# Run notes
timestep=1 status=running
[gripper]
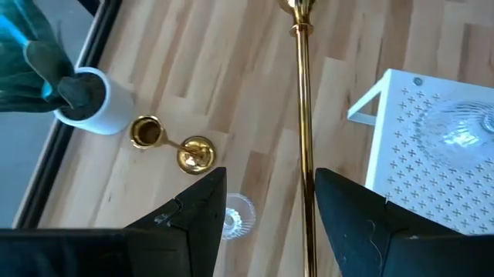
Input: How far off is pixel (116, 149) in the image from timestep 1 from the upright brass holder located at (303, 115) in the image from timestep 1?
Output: approximately 16.4 inches
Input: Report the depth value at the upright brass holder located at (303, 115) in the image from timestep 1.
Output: approximately 4.5 inches
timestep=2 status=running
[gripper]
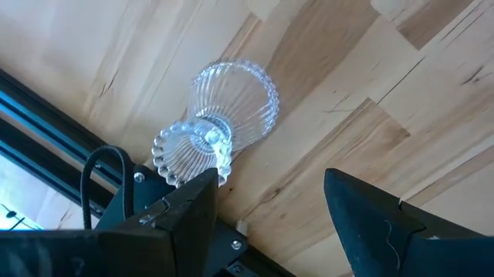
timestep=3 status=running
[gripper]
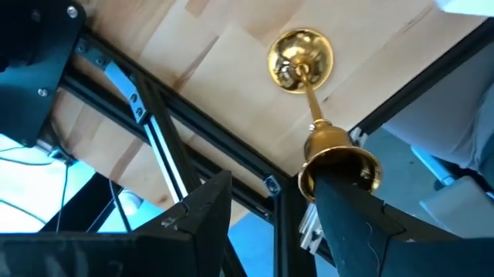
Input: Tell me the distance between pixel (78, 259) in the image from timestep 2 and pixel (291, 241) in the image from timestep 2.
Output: approximately 9.8 inches
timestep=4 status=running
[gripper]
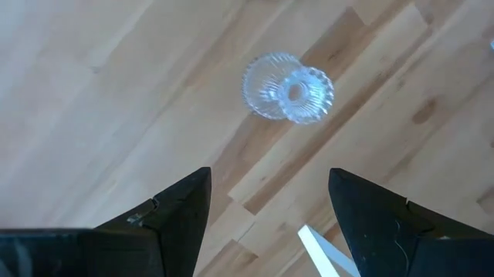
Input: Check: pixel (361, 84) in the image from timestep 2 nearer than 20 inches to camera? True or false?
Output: true
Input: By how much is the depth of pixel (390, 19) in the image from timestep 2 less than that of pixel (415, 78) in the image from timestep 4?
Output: 4.8 inches
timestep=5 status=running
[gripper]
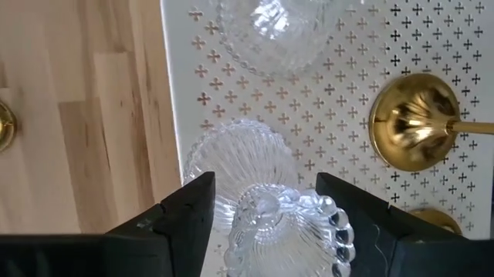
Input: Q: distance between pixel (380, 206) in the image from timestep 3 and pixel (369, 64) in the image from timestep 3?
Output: approximately 9.2 inches
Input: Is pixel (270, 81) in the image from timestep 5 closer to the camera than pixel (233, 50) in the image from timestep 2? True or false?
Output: true
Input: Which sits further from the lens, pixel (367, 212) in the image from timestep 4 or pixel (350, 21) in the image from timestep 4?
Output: pixel (350, 21) in the image from timestep 4
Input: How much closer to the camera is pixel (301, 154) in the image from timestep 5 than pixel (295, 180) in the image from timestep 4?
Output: 5.1 inches
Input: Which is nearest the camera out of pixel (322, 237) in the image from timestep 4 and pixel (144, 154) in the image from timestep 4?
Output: pixel (144, 154) in the image from timestep 4
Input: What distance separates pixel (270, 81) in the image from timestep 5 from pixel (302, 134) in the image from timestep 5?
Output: approximately 1.6 inches
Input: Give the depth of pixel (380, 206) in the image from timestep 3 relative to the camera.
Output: approximately 2.7 inches
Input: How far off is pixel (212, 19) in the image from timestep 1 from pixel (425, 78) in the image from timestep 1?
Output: approximately 15.0 inches
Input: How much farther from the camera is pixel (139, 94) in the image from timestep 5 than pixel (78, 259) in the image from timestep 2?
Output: 10.0 inches
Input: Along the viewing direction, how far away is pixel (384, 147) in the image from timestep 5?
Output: approximately 6.5 inches
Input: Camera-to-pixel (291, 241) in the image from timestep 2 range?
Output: approximately 10.1 inches
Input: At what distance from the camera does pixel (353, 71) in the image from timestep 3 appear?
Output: approximately 10.5 inches
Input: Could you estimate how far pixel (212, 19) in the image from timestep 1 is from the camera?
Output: approximately 19.1 inches
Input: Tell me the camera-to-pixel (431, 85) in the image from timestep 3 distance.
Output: approximately 10.5 inches
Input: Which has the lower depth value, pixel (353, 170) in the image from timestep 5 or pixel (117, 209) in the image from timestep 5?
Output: pixel (353, 170) in the image from timestep 5
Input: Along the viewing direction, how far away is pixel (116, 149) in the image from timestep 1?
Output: approximately 17.3 inches
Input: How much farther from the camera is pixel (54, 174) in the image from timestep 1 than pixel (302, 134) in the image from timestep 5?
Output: 10.7 inches
